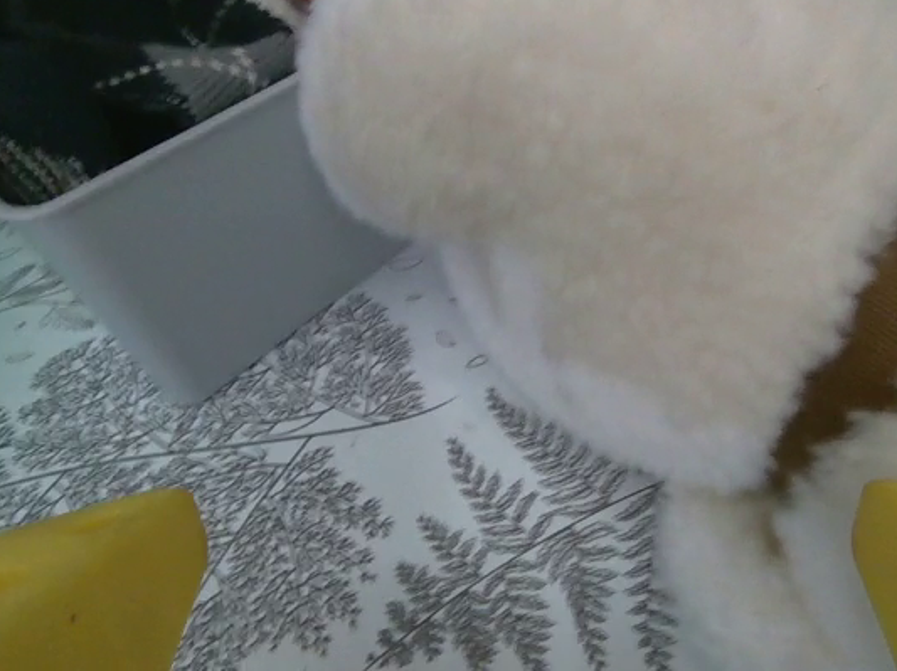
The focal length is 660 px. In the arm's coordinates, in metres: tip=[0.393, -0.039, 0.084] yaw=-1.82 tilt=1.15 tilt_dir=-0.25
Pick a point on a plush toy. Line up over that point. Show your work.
Plush toy: at (652, 150)
Going straight down, the gripper lands at: (525, 629)
Offset right in the image ≈ 0.018 m
Offset up in the image ≈ 0.042 m
Image right, in the arm's axes = (cos(yaw), sin(yaw)) = (cos(-1.82), sin(-1.82)) = (-0.247, -0.969)
Image up, in the arm's axes = (-sin(yaw), cos(yaw)) = (0.969, -0.247)
Move = offset right * image right + offset up * image up = 0.018 * (-0.247, -0.969) + 0.042 * (0.969, -0.247) = (0.036, -0.028) m
New position = tip + move = (0.393, -0.039) + (0.036, -0.028) = (0.429, -0.067) m
Distance to move = sqrt(0.036^2 + (-0.028)^2) = 0.046 m
Lined up to begin with (within 0.02 m)? 0.046 >= 0.02, so no
